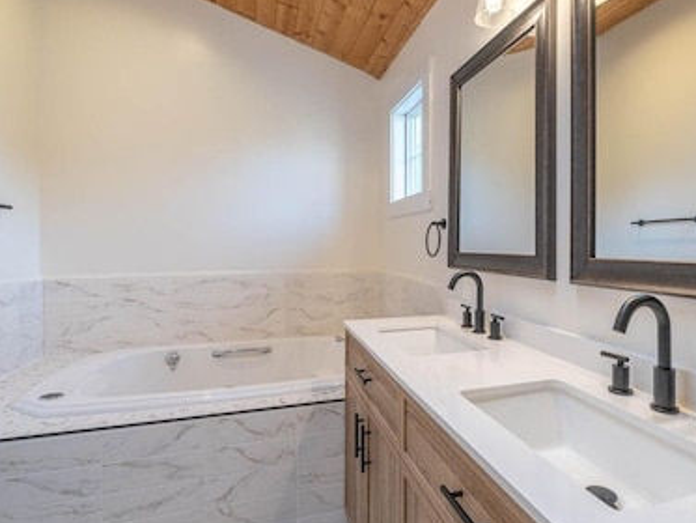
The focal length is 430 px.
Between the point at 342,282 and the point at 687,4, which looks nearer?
the point at 687,4

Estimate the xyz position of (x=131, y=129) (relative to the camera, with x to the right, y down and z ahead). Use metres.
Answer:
(-1.27, -0.81, 2.84)

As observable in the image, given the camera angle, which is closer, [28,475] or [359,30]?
[28,475]

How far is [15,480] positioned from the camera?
1.70 metres

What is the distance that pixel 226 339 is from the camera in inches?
117

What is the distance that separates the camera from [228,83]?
2934 mm

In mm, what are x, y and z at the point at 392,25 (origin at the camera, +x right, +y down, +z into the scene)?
(269, -1312, 2322)

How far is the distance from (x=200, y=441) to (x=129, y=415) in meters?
0.28

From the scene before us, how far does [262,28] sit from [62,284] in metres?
1.99

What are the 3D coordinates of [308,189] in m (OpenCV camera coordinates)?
(-0.24, -0.51, 3.08)

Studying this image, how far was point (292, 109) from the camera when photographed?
3020 mm

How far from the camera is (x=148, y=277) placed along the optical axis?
2883mm

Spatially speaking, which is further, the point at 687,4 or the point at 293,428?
the point at 293,428

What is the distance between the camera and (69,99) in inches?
109

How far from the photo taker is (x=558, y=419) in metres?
0.96

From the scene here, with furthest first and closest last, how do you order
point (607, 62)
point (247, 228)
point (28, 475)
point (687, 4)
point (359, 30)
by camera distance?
point (247, 228) > point (359, 30) > point (28, 475) > point (607, 62) > point (687, 4)

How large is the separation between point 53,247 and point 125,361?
30.9 inches

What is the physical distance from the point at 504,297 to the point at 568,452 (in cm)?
64

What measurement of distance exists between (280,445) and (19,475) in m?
0.85

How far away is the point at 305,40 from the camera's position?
293 centimetres

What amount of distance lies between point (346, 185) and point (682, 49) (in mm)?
2427

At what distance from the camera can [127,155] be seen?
9.33 feet

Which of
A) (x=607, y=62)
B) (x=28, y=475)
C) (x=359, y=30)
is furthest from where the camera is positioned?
(x=359, y=30)
